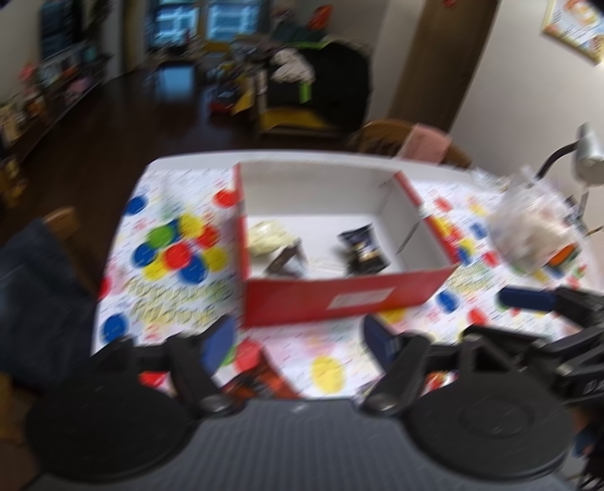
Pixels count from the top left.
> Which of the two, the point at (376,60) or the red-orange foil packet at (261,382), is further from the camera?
The point at (376,60).
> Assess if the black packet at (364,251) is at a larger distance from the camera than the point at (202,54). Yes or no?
No.
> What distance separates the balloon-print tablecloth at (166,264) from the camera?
37.7 cm.
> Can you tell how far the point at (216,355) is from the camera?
10.9 cm.
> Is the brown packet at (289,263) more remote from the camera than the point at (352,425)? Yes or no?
Yes.
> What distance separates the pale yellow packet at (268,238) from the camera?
37.4 cm.
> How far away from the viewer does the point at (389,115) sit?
220.3 cm.
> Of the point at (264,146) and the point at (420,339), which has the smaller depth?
The point at (420,339).
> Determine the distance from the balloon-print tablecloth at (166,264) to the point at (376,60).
218.5 cm.
